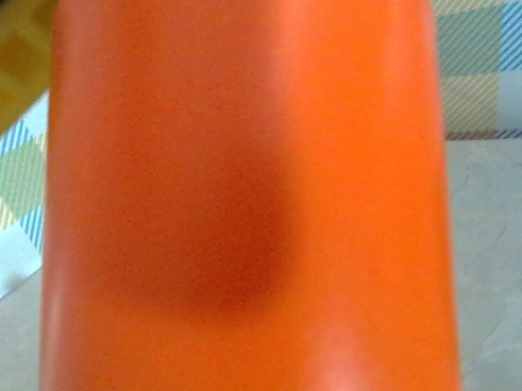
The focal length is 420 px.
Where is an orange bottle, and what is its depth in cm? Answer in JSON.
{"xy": [250, 320], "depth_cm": 4.5}
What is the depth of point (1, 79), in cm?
7.6
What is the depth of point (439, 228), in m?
0.05
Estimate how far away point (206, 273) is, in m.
0.05
